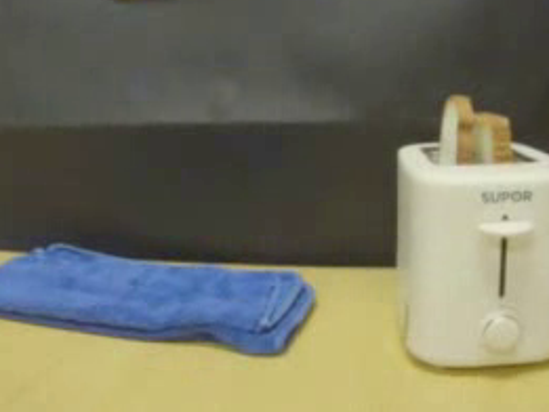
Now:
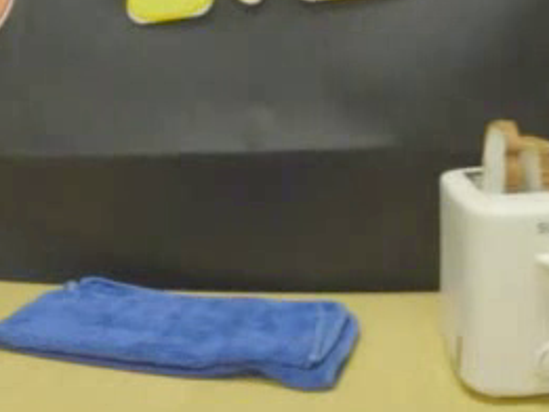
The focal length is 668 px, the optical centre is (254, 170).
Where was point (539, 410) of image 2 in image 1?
[484, 382]
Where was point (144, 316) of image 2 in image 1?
[105, 281]
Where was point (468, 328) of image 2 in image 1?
[415, 298]
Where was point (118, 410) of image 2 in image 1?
[72, 368]
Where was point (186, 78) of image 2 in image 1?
[155, 51]
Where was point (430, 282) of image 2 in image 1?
[386, 256]
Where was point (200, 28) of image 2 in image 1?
[171, 2]
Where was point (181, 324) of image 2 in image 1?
[140, 289]
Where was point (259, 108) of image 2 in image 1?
[225, 81]
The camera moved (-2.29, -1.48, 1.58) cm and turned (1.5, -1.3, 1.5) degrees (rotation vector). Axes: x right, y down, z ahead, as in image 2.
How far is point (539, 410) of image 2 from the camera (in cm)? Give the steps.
Same point in image 1: (484, 382)
Lens distortion: too large to triangulate
Depth by eye ≈ 40.6 cm
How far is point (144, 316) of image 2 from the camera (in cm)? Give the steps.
Same point in image 1: (105, 281)
Lens distortion: too large to triangulate
Depth by eye ≈ 63.0 cm
